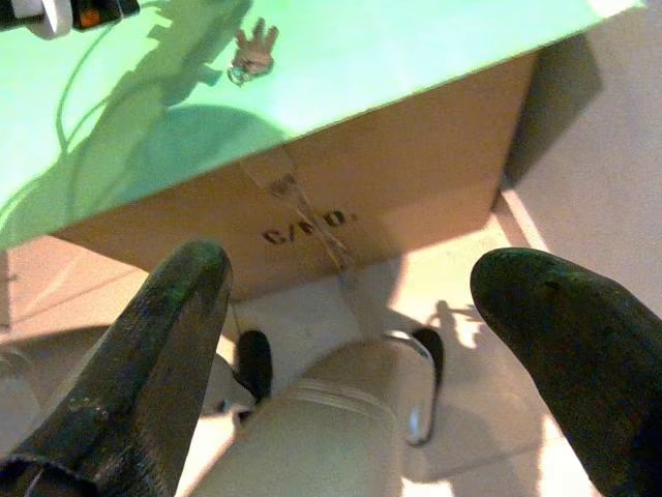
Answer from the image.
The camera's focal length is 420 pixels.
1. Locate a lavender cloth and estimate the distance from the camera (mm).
I can't find the lavender cloth in this picture.
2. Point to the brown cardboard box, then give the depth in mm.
(342, 223), 556 mm
